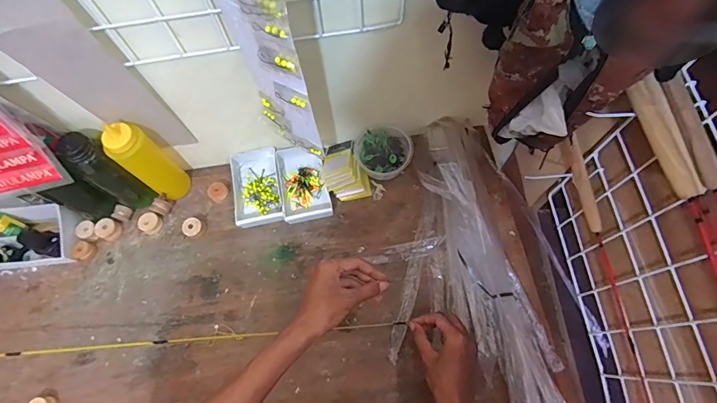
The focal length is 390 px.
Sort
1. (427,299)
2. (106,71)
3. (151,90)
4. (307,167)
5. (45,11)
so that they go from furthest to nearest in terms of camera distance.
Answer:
1. (307,167)
2. (427,299)
3. (151,90)
4. (106,71)
5. (45,11)

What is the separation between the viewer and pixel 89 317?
2.115ft

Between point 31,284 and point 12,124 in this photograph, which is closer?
point 12,124

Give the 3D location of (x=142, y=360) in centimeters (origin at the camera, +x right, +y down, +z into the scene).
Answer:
(-34.0, 25.2, 62.4)

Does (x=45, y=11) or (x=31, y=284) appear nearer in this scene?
(x=45, y=11)

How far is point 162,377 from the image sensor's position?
2.020 feet

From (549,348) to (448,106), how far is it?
16.52 inches

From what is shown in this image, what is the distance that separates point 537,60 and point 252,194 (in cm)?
51.6

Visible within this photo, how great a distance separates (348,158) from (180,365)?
0.43 meters

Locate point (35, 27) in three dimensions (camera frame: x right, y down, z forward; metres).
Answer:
(-0.335, -0.181, 0.410)

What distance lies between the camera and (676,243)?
0.43 meters

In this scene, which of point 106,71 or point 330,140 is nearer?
point 106,71

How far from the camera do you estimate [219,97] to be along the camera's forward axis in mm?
577

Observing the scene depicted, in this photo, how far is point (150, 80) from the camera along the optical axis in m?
0.52

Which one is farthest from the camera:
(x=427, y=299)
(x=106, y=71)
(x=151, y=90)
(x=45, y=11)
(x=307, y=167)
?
(x=307, y=167)

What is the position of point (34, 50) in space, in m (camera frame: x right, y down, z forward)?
(-0.357, -0.167, 0.436)

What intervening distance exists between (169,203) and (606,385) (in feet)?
2.49

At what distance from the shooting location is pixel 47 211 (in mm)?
727

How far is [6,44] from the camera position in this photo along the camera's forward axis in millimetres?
419

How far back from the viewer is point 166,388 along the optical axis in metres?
0.60

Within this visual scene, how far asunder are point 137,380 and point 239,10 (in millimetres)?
567

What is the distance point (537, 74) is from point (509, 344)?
0.39 meters

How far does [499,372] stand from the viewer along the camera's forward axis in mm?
582
